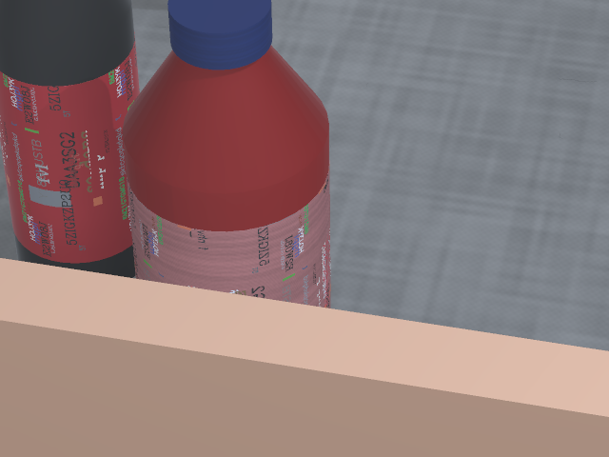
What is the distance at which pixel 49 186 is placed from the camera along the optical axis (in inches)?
27.17

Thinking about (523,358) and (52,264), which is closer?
(523,358)

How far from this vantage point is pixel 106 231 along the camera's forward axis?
2.318ft

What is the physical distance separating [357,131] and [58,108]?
6.18 inches

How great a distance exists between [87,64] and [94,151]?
0.036 metres

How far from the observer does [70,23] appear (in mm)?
649

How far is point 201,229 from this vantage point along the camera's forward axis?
2.010ft

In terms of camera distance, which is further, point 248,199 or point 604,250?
point 604,250

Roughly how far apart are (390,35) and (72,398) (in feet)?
1.244

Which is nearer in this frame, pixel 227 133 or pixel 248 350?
pixel 248 350

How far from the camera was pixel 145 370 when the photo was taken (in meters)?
0.472

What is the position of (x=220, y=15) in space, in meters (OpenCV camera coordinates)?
(-0.024, -0.061, 0.590)

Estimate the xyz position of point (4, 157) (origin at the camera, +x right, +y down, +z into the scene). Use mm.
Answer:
(-102, -24, 700)

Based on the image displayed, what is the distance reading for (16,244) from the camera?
0.728 m

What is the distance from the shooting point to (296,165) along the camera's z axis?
608 mm

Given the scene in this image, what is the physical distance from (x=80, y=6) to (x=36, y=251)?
0.345ft

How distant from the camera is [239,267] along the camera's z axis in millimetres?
622
